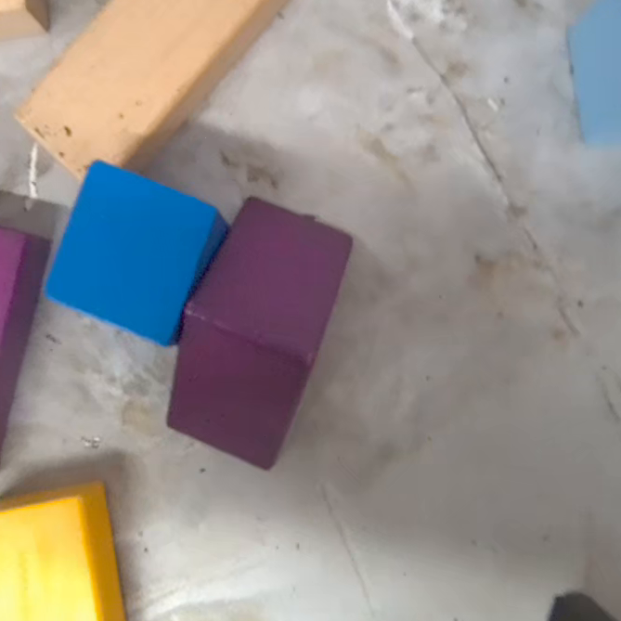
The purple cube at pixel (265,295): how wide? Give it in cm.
2.8 cm
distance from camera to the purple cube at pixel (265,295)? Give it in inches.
5.3 in
